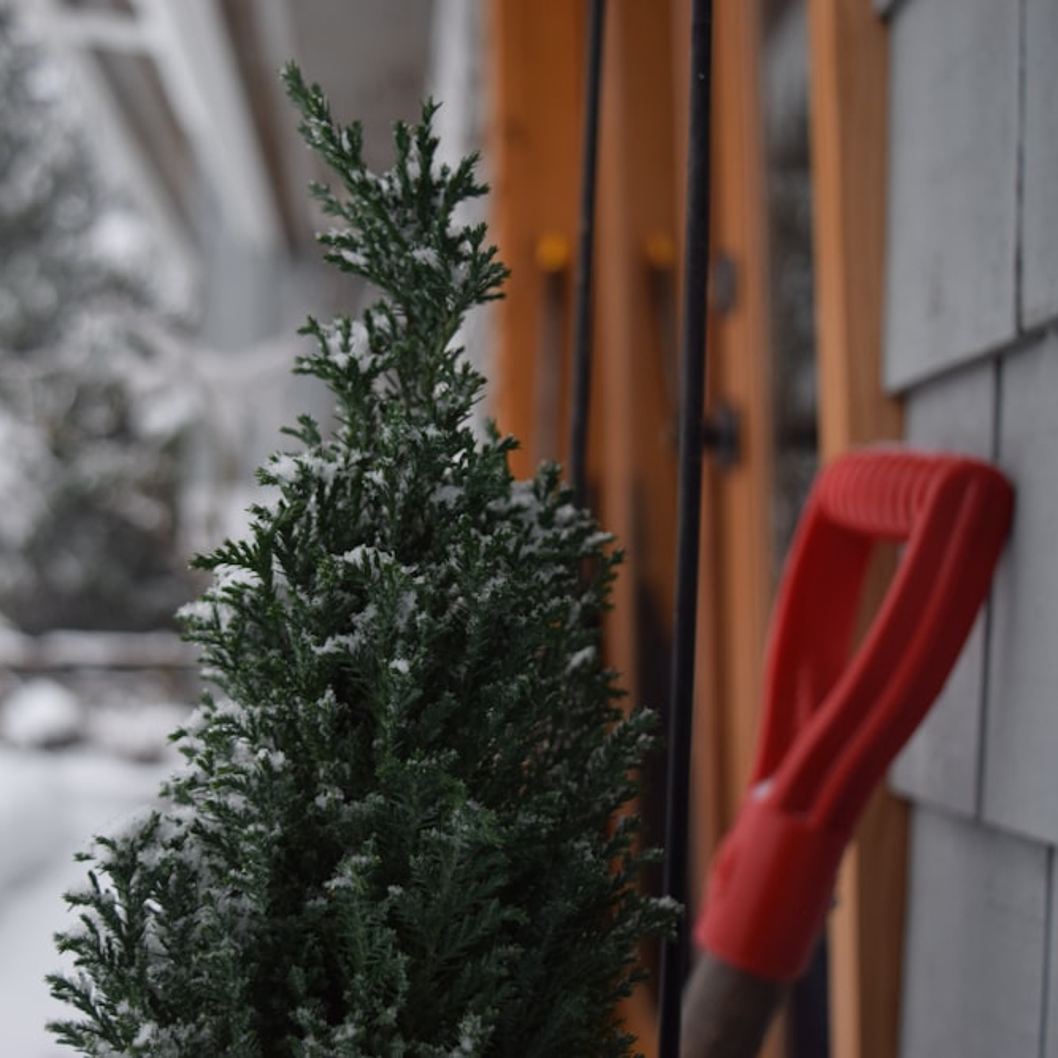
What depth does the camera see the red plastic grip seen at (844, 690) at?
24.1 inches
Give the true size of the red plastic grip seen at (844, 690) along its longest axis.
7.5 inches
